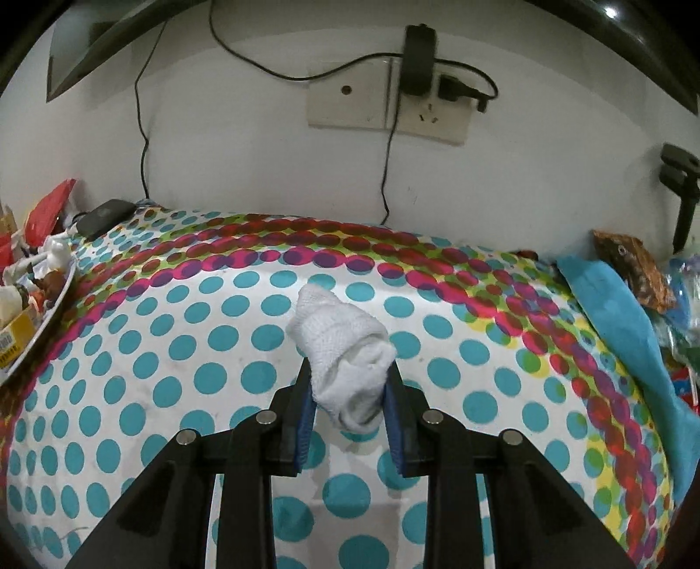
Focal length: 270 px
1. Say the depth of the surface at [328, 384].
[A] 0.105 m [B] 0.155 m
[A]
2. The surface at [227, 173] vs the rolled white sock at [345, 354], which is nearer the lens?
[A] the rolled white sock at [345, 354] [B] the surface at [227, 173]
[A]
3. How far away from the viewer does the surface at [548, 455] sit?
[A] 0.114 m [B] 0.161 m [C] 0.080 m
[A]
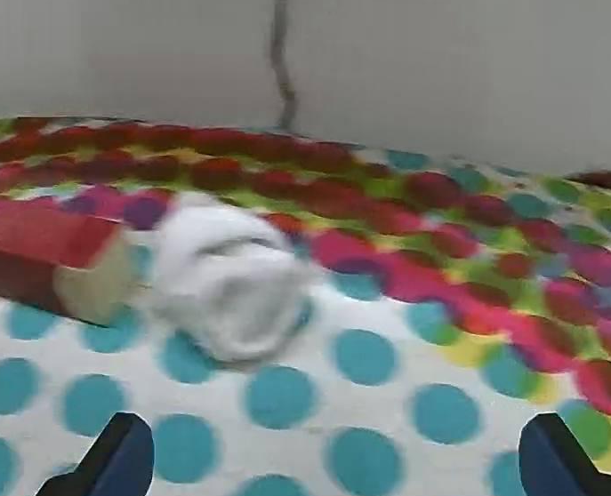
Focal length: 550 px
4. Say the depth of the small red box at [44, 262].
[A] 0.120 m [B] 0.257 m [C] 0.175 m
[C]
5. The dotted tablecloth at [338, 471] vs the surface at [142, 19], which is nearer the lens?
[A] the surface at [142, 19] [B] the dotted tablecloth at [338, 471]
[B]
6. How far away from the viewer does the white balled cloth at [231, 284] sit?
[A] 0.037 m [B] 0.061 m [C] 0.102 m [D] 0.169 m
[D]
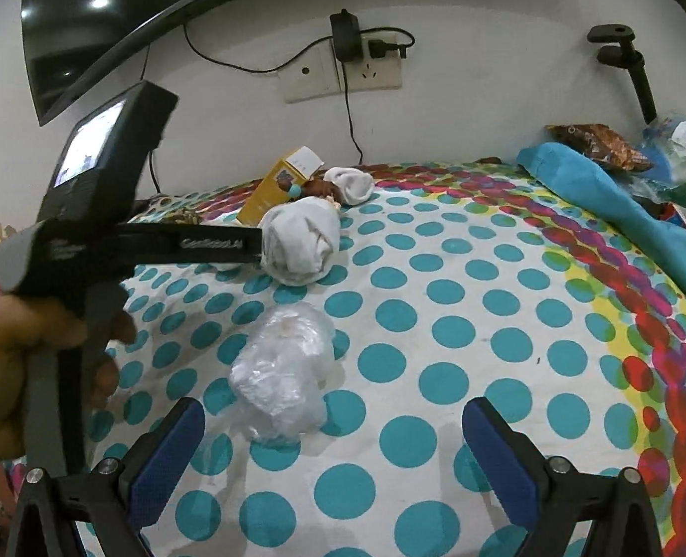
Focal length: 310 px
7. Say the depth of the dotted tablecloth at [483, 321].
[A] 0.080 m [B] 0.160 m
[B]
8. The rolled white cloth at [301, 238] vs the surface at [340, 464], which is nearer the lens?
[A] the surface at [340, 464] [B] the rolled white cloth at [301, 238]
[A]
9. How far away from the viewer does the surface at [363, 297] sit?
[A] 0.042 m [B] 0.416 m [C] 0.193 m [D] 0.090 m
[C]
